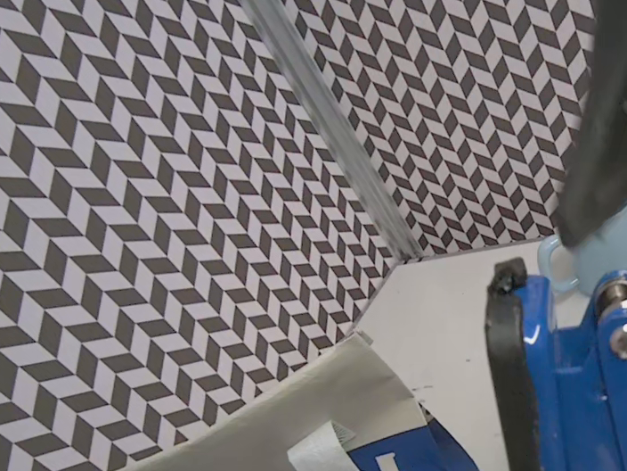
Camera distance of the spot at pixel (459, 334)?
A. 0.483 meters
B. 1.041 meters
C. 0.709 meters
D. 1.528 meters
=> C.
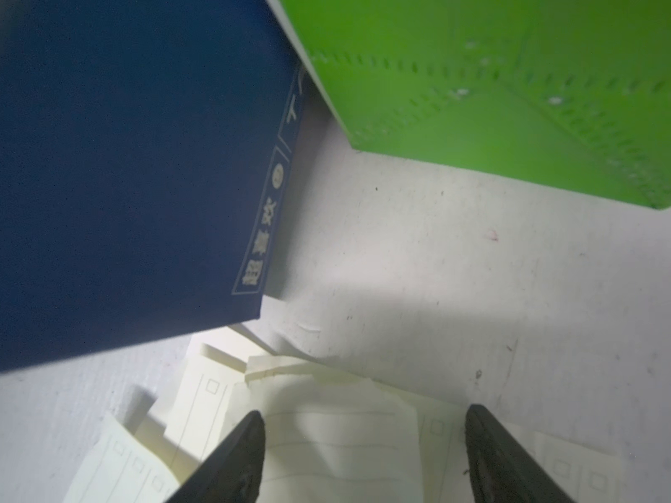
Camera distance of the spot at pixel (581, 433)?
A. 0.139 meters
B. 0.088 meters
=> B.
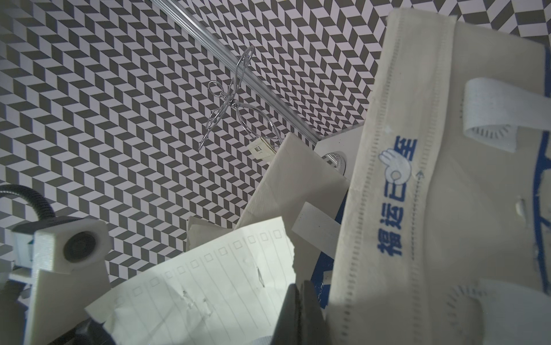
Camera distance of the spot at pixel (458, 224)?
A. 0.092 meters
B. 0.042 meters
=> A.
